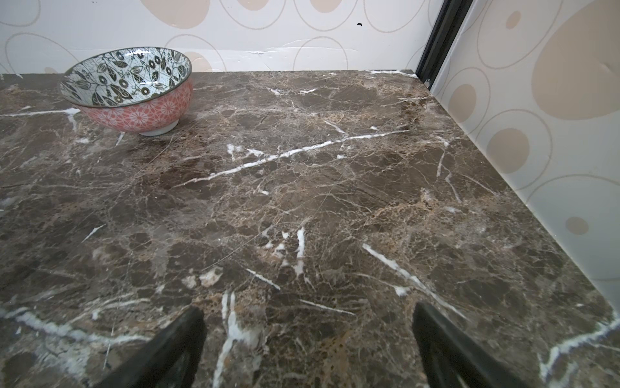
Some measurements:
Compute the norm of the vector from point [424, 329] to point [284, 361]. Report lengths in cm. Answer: About 9.3cm, straight-line.
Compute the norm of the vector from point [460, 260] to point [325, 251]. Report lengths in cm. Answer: About 11.4cm, straight-line.
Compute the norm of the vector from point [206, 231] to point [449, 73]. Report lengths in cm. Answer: About 45.9cm, straight-line.
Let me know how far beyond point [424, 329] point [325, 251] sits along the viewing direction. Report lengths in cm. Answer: My estimate is 9.4cm.
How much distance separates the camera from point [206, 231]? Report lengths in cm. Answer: Approximately 18.6cm.
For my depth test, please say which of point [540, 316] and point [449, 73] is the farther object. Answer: Point [449, 73] is the more distant one.
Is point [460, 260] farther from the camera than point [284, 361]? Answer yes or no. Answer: yes
